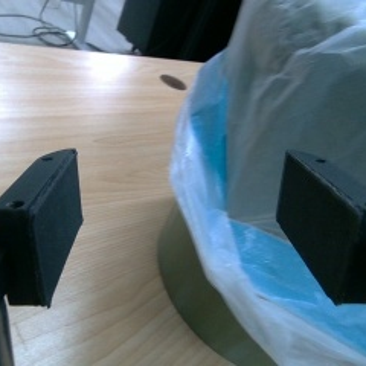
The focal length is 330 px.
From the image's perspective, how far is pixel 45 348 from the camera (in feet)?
0.596

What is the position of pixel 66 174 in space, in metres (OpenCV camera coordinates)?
(-0.035, -0.002, 0.096)

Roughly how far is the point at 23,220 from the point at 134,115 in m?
0.364

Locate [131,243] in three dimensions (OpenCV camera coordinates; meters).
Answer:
(-0.042, 0.049, 0.266)

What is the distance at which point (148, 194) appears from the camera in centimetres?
31.9

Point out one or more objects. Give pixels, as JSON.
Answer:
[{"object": "bag", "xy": [359, 99]}]

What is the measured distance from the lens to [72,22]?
2270mm

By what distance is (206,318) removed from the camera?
0.216 meters

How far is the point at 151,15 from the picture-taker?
73.61 inches

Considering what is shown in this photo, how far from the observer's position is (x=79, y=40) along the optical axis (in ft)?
6.563

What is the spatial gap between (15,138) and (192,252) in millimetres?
197

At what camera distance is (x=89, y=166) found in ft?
1.016

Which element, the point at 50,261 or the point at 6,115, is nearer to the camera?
the point at 50,261

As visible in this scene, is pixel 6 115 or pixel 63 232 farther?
pixel 6 115

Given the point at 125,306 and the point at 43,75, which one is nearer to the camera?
the point at 125,306

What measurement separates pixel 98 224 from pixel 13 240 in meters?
0.195

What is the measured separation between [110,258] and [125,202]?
0.065 m

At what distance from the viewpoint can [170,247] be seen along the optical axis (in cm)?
24.9
